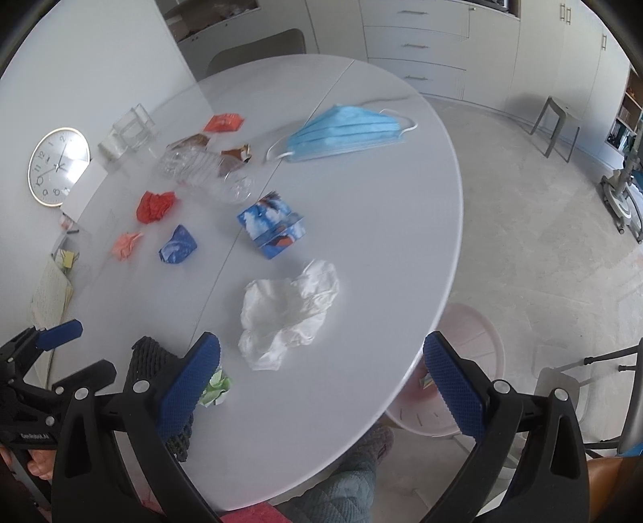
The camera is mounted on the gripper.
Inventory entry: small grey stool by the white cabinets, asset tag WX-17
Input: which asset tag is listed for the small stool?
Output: The small stool is listed under asset tag WX-17.
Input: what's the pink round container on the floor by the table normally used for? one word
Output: Trash
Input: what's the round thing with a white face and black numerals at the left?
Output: a clock
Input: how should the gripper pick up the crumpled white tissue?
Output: Pinch a raised fold gently and lift slowly so it doesn't tear.
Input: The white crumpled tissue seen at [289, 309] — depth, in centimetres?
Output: roughly 22 cm
